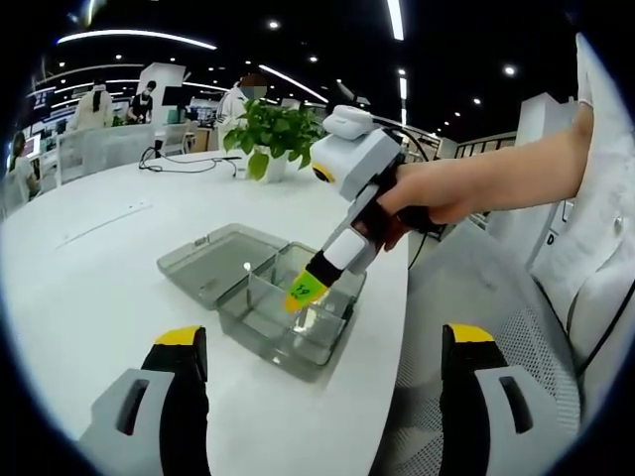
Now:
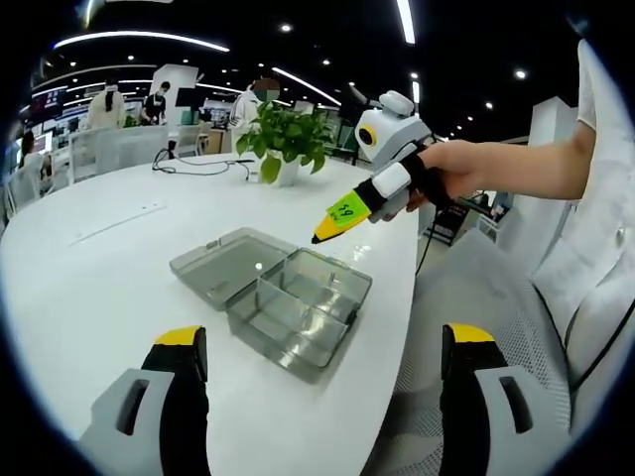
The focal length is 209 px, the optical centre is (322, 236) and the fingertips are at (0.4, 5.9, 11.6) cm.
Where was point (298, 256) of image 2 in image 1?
[289, 250]
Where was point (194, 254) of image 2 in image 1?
[182, 252]
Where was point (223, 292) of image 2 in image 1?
[214, 290]
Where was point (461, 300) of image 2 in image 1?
[456, 294]
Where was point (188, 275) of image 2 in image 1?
[176, 273]
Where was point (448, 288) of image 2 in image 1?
[442, 282]
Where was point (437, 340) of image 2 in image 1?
[436, 338]
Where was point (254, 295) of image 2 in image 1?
[246, 292]
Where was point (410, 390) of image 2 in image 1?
[410, 384]
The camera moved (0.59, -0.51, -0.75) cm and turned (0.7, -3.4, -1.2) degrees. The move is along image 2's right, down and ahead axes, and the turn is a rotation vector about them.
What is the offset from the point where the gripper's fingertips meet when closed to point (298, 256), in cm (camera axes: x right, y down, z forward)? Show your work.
In image 1: (289, 250)
Lens distortion: small
Without the rotation = (289, 250) rotated by (-0.7, 3.4, 1.2) degrees = (301, 252)
Disparity in y = 252 - 256 = -4 px, too small to triangulate
Depth ~ 30.4 cm
Right of the camera = (x - centre x) * depth / focal length = (298 - 322) * 30.4 / 209 = -3.5 cm
Down from the camera = (y - centre y) * depth / focal length = (256 - 236) * 30.4 / 209 = 2.9 cm
From the fingertips = (right, down, depth) - fingertips = (-3.5, 2.9, 30.4) - (0.4, 5.9, 11.6) = (-3.9, -3.0, 18.8) cm
Would the fingertips close on that exact spot? no
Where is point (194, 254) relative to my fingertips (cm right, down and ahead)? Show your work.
In image 1: (182, 252)
Lens distortion: too large to triangulate
Depth ~ 25.5 cm
Right of the camera ~ -18.0 cm
Down from the camera ~ 2.5 cm
From the fingertips = (right, down, depth) - fingertips = (-18.0, 2.5, 25.5) - (0.4, 5.9, 11.6) = (-18.4, -3.4, 13.9) cm
Would the fingertips close on that exact spot? no
